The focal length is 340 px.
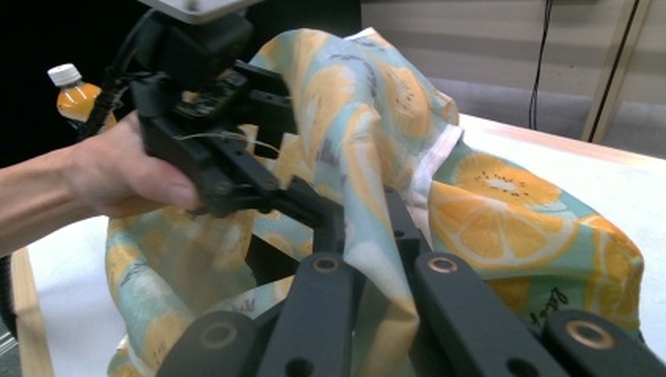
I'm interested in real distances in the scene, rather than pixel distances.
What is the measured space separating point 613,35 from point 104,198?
4.922 feet

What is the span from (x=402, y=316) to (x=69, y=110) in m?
0.530

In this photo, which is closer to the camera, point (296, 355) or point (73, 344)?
point (296, 355)

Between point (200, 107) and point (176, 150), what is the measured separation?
0.089 feet

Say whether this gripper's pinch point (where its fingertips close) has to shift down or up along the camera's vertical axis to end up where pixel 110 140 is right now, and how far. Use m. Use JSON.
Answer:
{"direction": "up", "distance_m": 0.033}

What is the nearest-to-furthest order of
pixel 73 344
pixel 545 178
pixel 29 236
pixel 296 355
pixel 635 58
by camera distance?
pixel 296 355 < pixel 29 236 < pixel 73 344 < pixel 545 178 < pixel 635 58

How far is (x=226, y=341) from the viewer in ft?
0.169

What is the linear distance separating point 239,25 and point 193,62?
0.110 feet

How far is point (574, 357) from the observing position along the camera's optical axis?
0.048m

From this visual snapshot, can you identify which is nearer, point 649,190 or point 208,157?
point 208,157

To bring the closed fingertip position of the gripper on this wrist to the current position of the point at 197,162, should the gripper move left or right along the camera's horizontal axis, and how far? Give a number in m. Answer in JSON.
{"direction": "left", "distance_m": 0.072}

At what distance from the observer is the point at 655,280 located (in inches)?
9.82

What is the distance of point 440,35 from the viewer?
148.8 cm

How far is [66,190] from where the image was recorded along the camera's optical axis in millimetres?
214

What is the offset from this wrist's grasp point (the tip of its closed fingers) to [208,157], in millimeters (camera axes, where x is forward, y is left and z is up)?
(50, 68, 21)

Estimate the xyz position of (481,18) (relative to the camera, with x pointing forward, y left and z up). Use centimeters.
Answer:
(134.0, -58.9, 67.2)

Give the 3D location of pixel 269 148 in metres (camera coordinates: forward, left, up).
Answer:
(0.226, 0.042, 0.026)

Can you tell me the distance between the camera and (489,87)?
147.7 centimetres

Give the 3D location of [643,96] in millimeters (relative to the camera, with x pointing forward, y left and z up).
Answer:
(1171, -1073, 315)

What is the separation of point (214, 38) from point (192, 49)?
0.044 feet

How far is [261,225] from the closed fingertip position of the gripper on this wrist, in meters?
0.196

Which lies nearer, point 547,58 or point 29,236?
point 29,236

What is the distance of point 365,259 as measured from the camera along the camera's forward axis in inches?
2.78

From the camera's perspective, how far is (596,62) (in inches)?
46.82

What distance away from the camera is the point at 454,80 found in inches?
61.74

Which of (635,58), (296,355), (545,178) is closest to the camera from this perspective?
(296,355)

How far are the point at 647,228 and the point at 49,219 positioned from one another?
456mm
